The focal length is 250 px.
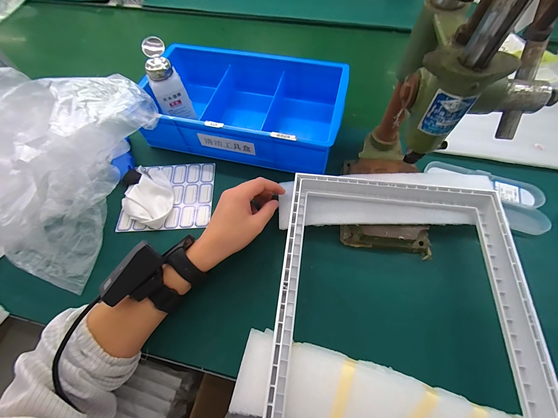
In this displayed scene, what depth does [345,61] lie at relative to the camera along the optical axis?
68.9 cm

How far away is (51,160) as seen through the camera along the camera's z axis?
0.318m

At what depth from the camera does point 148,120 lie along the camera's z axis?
1.268ft

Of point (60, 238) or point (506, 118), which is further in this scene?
point (60, 238)

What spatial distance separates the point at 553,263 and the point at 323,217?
334 mm

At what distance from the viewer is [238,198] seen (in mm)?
332

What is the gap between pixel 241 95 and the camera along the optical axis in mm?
536

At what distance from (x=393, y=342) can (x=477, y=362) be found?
9.5 centimetres

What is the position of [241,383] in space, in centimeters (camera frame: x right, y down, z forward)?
(-4.0, 18.9, 27.4)

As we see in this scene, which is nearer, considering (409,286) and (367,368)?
(367,368)

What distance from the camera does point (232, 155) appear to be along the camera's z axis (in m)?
0.449

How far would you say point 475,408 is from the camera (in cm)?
25.1

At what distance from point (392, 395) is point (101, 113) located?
48.9cm

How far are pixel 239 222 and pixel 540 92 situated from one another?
32.8 cm

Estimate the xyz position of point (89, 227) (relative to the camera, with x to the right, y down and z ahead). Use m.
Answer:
(-0.290, 0.028, 0.387)

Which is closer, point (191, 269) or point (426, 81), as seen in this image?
point (426, 81)

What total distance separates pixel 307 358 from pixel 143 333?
0.643ft

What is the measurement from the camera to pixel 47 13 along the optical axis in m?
0.832

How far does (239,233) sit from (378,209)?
0.642ft

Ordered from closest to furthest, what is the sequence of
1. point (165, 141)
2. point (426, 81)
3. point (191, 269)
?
1. point (426, 81)
2. point (191, 269)
3. point (165, 141)

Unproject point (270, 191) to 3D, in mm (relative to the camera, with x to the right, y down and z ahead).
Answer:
(-12, -26, 369)

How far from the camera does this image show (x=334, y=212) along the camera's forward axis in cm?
36.7

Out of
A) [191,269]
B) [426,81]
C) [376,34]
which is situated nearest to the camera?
[426,81]
